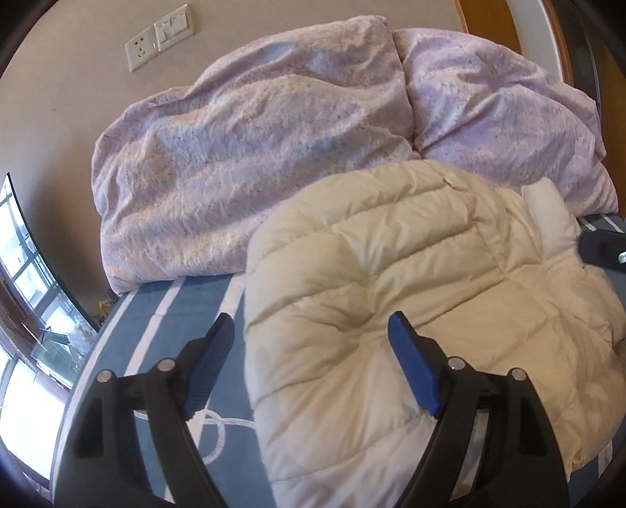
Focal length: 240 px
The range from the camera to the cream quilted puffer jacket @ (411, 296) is thirteen centimetres.
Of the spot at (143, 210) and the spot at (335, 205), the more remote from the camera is the spot at (143, 210).
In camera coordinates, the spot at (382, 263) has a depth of fourteen centimetres.
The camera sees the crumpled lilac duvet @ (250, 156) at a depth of thirty centimetres.
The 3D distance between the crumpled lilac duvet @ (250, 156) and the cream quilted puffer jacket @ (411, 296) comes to twenty-seven centimetres.
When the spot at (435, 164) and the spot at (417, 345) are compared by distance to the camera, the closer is the spot at (417, 345).
